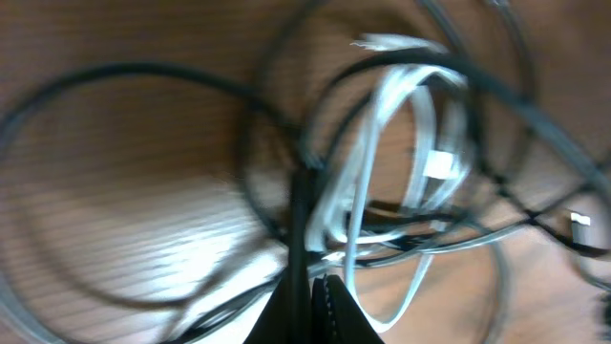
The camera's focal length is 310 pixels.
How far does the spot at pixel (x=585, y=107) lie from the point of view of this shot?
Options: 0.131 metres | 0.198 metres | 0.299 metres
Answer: 0.198 metres
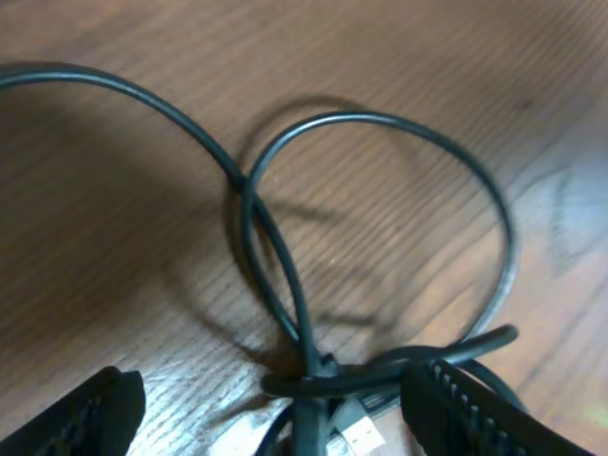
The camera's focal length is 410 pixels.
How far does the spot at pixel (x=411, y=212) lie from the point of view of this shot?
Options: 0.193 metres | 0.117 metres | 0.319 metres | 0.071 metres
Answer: 0.193 metres
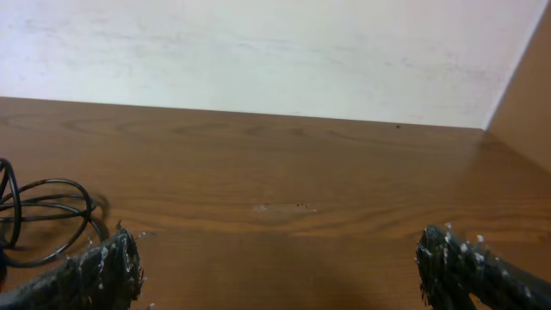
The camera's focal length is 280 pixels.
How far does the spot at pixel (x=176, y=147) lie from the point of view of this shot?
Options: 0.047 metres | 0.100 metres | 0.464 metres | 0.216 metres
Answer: 0.464 metres
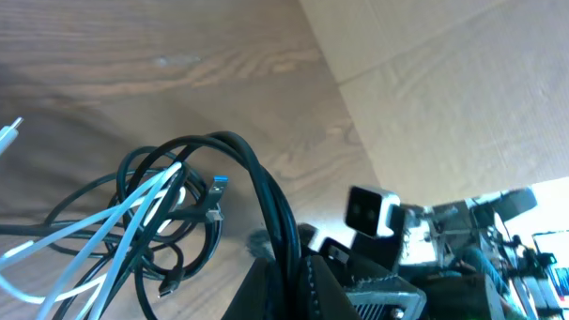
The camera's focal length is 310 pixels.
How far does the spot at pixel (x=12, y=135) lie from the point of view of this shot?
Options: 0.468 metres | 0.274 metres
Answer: 0.274 metres
